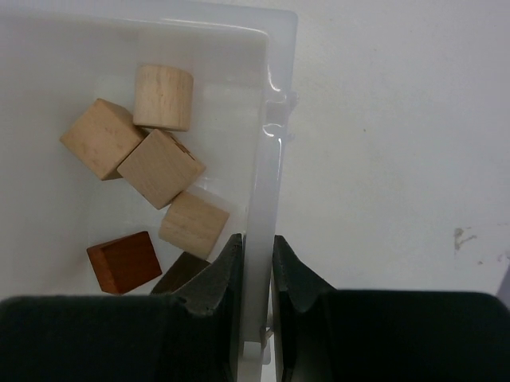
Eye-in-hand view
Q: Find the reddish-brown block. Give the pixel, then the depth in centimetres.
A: (123, 261), 19 cm
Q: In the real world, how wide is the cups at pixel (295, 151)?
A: I can't see the cups here.
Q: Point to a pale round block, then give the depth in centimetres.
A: (163, 97), 17 cm
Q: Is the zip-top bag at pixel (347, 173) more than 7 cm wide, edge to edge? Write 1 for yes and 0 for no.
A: I can't find the zip-top bag in this picture.
